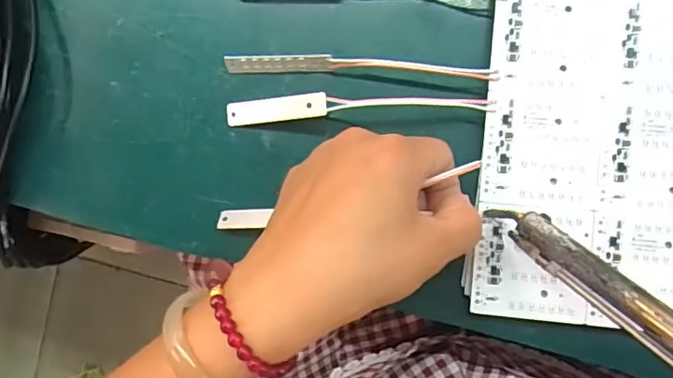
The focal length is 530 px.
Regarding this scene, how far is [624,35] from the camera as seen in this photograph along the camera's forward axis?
0.27m

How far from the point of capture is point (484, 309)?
0.27 metres

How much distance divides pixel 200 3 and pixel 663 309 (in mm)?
272

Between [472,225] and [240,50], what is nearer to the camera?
[472,225]

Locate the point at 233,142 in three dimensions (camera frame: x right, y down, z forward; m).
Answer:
(-0.058, -0.026, 0.301)

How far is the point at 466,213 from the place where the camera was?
25.0cm

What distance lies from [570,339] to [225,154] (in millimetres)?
208

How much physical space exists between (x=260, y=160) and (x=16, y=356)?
105.0cm

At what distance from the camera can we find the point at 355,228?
0.22 m

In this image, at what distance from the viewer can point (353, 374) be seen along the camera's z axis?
360 millimetres

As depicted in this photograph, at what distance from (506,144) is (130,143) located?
0.21 m

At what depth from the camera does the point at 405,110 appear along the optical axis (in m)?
0.29

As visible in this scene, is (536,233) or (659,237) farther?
(659,237)

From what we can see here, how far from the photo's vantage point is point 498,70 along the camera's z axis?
273 mm

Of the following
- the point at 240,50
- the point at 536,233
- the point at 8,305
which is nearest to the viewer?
the point at 536,233

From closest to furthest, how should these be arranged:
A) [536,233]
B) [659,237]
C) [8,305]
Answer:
[536,233] < [659,237] < [8,305]

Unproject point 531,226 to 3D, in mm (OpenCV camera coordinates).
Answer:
(88, 17, 240)

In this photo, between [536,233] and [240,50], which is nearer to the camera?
[536,233]

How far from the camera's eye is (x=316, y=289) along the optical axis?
210 millimetres

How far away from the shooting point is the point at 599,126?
0.27m

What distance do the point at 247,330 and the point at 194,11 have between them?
0.19 m

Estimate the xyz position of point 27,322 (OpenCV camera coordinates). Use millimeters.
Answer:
(-620, 267, 1070)

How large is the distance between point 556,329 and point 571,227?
2.09 inches
